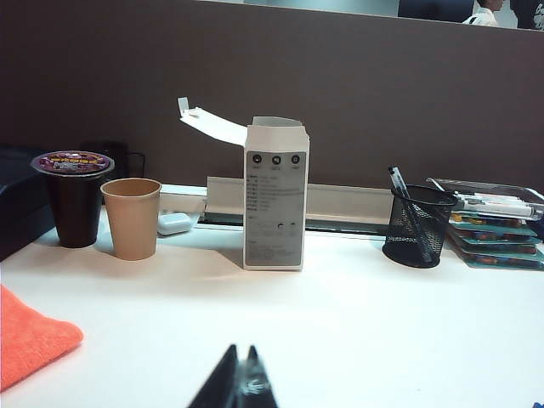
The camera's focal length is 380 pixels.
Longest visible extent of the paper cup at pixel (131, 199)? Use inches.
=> 4.4 inches.
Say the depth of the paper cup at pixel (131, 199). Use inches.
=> 18.7 inches.
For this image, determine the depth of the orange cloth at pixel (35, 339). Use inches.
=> 13.4 inches.
